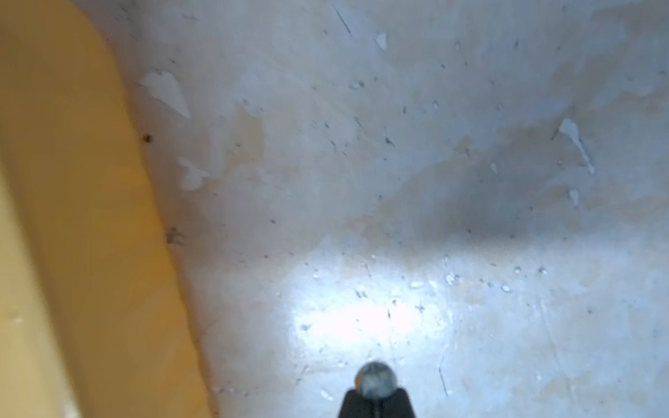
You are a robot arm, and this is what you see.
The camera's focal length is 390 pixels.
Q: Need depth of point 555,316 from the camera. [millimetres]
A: About 142 millimetres.
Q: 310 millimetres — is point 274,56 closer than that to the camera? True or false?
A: True.
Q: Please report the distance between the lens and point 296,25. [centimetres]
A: About 13.2 centimetres.
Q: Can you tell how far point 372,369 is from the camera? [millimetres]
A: About 93 millimetres.
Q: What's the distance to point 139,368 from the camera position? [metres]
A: About 0.122 metres.
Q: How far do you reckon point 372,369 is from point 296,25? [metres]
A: About 0.104 metres.
